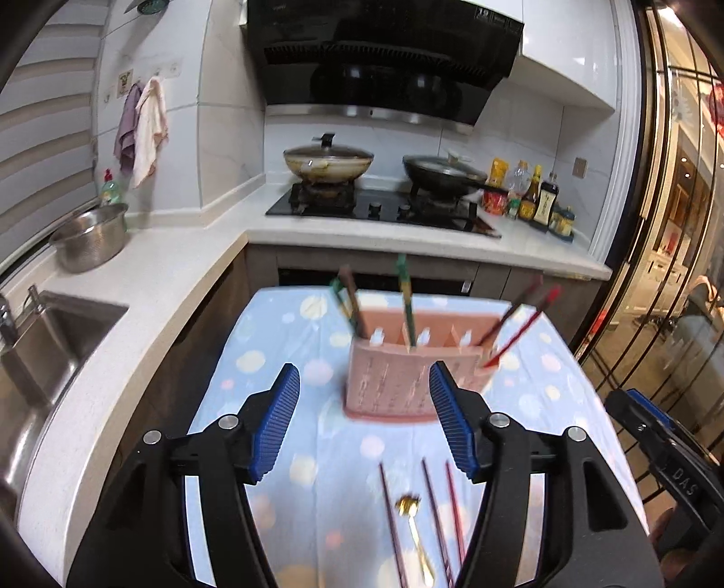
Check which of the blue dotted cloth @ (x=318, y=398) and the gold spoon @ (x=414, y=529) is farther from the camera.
blue dotted cloth
